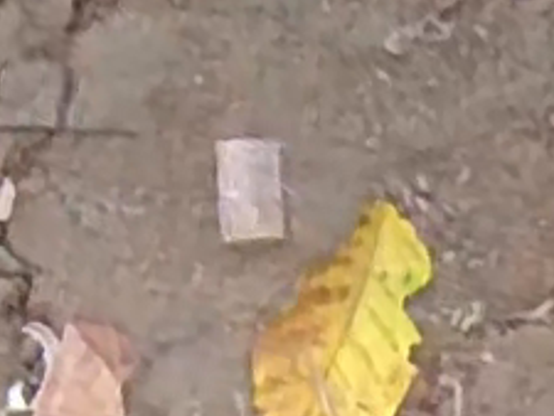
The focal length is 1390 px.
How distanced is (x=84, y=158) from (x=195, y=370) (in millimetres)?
81

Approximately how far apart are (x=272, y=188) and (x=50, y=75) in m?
0.088

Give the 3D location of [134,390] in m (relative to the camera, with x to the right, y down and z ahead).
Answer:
(-0.043, 0.055, 0.422)

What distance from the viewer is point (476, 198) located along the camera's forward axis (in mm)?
453

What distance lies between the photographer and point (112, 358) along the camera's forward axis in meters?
0.425

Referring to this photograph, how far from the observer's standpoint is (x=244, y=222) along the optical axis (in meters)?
0.444

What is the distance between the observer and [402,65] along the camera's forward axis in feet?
1.553

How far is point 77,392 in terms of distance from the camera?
1.374ft

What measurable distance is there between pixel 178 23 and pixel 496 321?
0.491 ft

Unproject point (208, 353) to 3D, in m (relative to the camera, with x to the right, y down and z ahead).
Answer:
(-0.021, 0.045, 0.427)

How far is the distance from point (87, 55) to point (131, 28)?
0.73 inches

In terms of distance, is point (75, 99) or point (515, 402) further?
point (75, 99)

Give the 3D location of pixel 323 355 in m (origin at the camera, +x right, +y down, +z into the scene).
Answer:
(0.014, 0.045, 0.424)

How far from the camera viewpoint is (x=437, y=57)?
0.474m

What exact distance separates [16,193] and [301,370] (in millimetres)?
111

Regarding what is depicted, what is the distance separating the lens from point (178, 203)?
454mm

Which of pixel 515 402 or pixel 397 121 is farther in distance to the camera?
pixel 397 121

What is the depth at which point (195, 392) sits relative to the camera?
0.422m

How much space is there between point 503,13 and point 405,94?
4.7 cm

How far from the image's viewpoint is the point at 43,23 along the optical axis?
482mm

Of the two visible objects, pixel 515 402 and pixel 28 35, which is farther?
pixel 28 35
